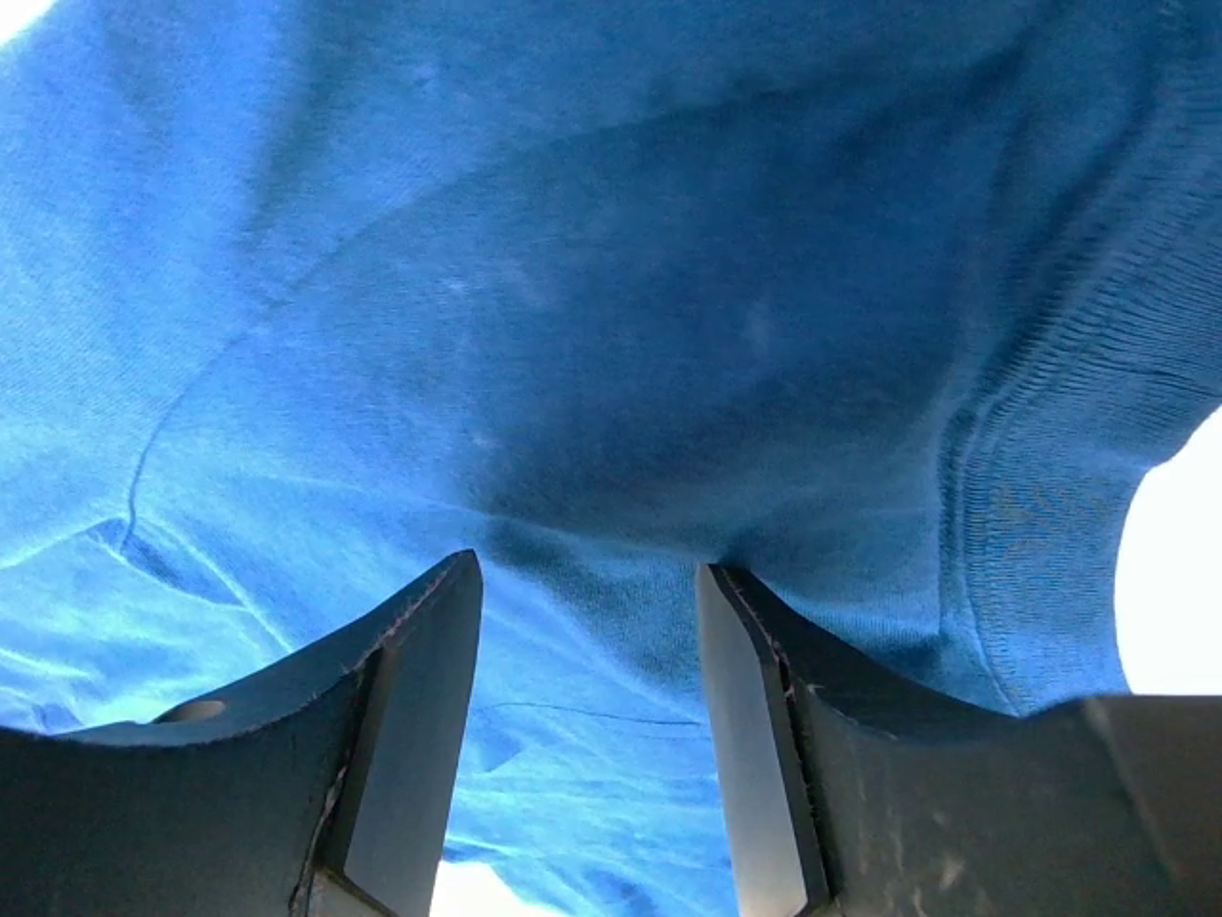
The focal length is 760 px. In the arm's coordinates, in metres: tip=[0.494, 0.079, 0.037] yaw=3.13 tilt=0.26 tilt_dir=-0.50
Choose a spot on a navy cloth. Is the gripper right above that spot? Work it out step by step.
Navy cloth: at (829, 297)
Going straight down, the gripper lands at: (588, 561)
Offset right in the image ≈ 0.035 m
Offset up in the image ≈ 0.060 m
Image right, in the arm's axes = (cos(yaw), sin(yaw)) = (cos(3.13), sin(3.13)) = (-1.000, 0.012)
Image up, in the arm's axes = (-sin(yaw), cos(yaw)) = (-0.012, -1.000)
Move = offset right * image right + offset up * image up = 0.035 * (-1.000, 0.012) + 0.060 * (-0.012, -1.000) = (-0.036, -0.060) m
Target = tip + move = (0.494, 0.079) + (-0.036, -0.060) = (0.458, 0.019) m
Length of the move = sqrt((-0.036)^2 + (-0.060)^2) = 0.070 m
Lined up (within 0.02 m)? 0.070 >= 0.02, so no
